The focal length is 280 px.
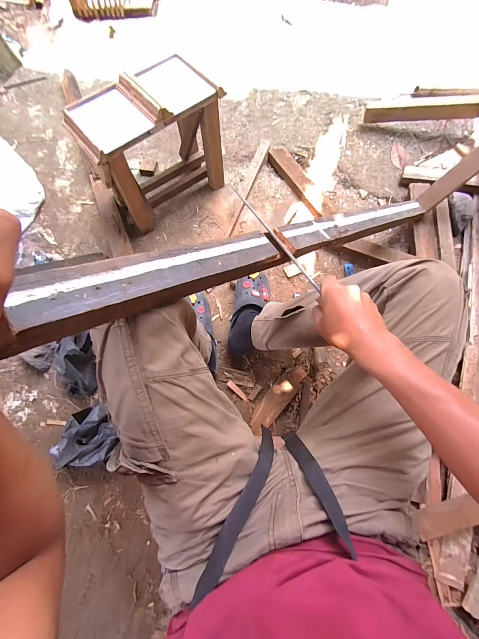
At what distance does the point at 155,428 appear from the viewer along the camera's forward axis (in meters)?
0.33

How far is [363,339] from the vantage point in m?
0.35

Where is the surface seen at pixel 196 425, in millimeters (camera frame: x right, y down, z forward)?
(-53, 131, 349)

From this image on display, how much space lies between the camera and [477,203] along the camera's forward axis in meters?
0.89

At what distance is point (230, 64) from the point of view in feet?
4.17

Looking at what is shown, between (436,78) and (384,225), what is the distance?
3.318 ft

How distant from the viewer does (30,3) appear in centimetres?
138.7

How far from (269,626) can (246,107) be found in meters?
1.41

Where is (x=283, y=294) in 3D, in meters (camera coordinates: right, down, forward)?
(0.134, -0.074, 0.859)

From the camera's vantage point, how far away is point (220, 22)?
1326 mm

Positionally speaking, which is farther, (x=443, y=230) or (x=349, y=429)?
(x=443, y=230)

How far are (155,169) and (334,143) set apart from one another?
2.222 feet

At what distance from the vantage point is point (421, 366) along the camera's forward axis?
0.32 m

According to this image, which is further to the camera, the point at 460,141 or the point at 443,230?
the point at 460,141

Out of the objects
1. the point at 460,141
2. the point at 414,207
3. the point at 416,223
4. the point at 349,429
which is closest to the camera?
the point at 349,429

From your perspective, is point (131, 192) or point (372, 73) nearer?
point (131, 192)

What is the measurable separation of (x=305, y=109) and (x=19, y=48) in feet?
4.36

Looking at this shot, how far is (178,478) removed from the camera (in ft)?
1.10

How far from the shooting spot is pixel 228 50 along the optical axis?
4.284 ft

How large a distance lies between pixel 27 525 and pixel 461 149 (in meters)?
1.47

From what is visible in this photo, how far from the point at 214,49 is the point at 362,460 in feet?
5.62

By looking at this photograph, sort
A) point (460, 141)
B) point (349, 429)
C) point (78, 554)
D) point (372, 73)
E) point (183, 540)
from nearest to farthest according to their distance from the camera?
1. point (183, 540)
2. point (349, 429)
3. point (78, 554)
4. point (460, 141)
5. point (372, 73)

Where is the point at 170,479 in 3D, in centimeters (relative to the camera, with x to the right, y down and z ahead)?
(-8.1, 18.8, 33.3)
